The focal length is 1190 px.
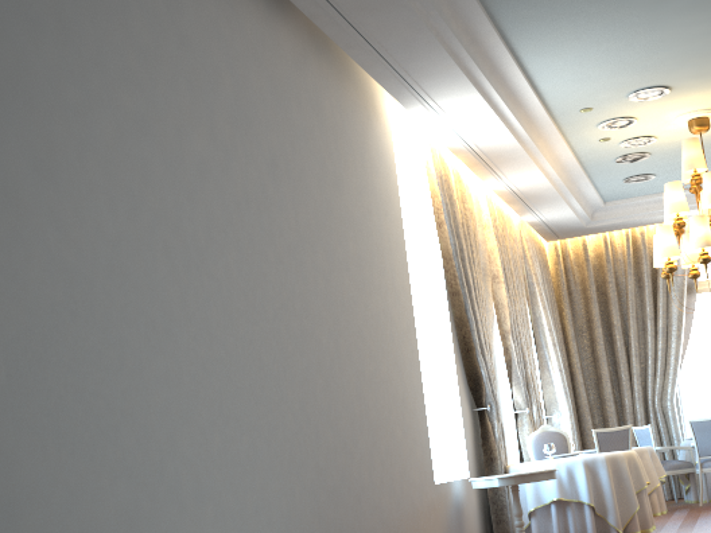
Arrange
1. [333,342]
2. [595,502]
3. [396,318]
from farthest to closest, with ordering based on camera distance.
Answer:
[595,502] > [396,318] > [333,342]

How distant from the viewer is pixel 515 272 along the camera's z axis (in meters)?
15.0

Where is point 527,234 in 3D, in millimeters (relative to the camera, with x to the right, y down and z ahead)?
(2396, -440, 16572)

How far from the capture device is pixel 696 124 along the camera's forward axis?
12758 millimetres

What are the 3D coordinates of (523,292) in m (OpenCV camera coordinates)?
(2.15, 0.34, 15.24)

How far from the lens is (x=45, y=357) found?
15.9 feet

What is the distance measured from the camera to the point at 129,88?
19.7 feet

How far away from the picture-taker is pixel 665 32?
10.1m

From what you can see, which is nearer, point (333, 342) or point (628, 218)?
point (333, 342)

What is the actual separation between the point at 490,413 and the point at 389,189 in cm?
300

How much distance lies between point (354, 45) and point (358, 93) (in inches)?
45.2

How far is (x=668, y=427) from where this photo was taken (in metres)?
17.1

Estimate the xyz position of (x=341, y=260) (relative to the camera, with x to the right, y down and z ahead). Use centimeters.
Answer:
(-10, -4, 881)

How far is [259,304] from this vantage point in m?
7.14

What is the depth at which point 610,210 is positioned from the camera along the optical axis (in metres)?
17.1

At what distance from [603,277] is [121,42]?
1299 centimetres

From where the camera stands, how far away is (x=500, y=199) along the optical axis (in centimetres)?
1522

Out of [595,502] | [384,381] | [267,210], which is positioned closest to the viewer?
[267,210]

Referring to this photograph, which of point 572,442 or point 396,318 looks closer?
point 396,318

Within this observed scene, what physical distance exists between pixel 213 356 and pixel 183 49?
1.72 meters

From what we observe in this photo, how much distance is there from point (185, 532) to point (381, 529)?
3168 mm

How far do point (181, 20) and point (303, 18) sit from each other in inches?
90.2

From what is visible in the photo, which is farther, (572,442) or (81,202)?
(572,442)
